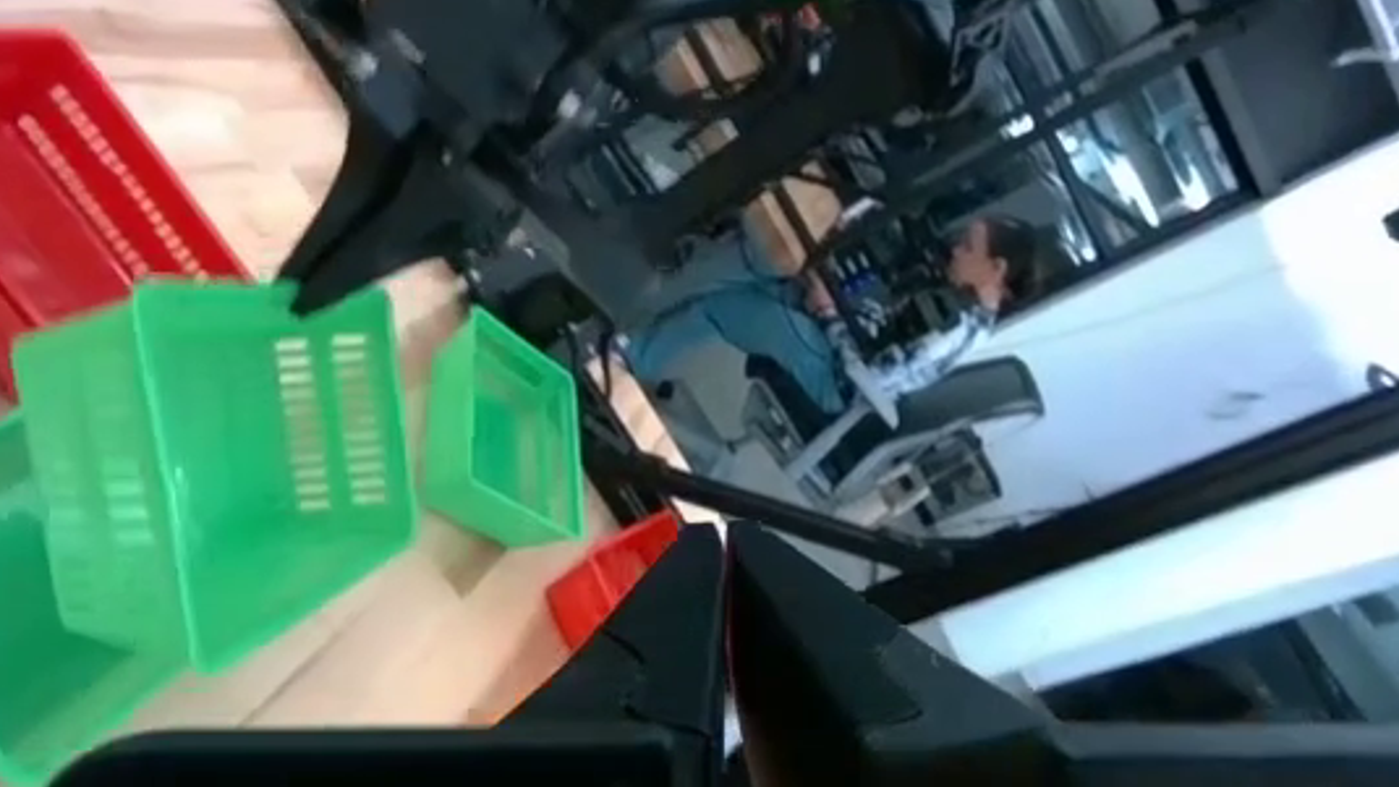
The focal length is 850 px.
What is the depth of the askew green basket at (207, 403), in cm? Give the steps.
Physical size ≈ 12.7 cm
Edge pixels: (46, 496), (403, 445)
Size in the image = √((403 − 46)² + (496 − 445)²) = 361 px
Distance from the camera = focal length × physical size / size in the image = 850 × 12.7 / 361 = 29.9 cm
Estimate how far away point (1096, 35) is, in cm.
400.7
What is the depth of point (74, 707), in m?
0.337
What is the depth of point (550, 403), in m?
0.675
